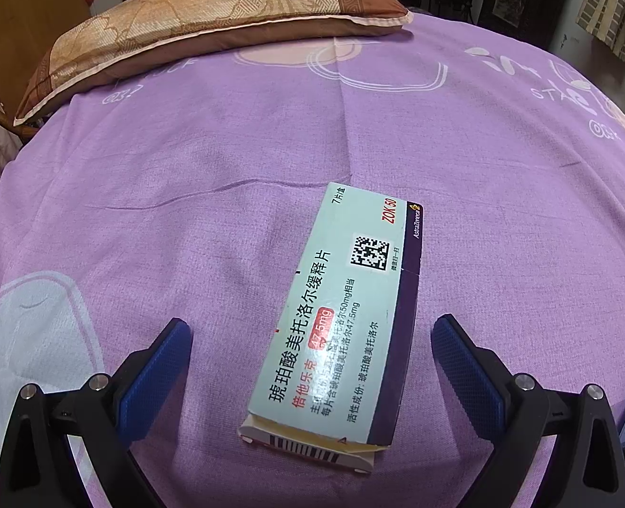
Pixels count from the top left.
What's the range from the camera to point (x=117, y=367)? Use metres. 0.098 m.
Depth-wise, which is further back, the purple bed located at (x=217, y=179) or point (x=103, y=297)? The purple bed located at (x=217, y=179).
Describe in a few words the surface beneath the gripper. A bed with a purple sheet
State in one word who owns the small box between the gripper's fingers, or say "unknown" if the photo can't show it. Unknown
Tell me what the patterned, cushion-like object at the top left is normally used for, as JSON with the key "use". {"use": "resting the head on"}
Checking: how far is the medicine box located at (x=344, y=322) from my camera right now? Use metres. 0.089 m.
